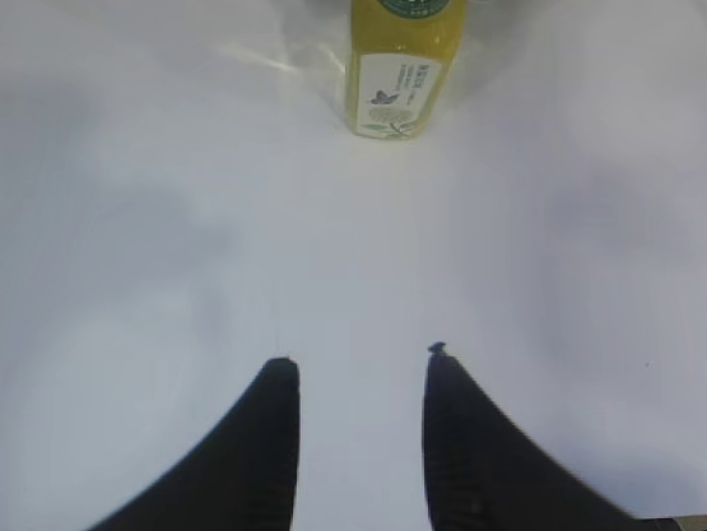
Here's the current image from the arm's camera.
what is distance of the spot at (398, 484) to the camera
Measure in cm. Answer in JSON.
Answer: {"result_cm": 41.1}
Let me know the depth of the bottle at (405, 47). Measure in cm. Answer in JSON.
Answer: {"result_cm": 32.0}
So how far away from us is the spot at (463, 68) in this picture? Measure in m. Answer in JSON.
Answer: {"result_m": 0.462}
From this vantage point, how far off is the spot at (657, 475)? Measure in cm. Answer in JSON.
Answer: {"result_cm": 42.1}
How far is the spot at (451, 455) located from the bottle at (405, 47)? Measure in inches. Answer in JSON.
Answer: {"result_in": 10.4}
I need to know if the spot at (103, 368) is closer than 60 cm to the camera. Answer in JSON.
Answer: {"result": true}
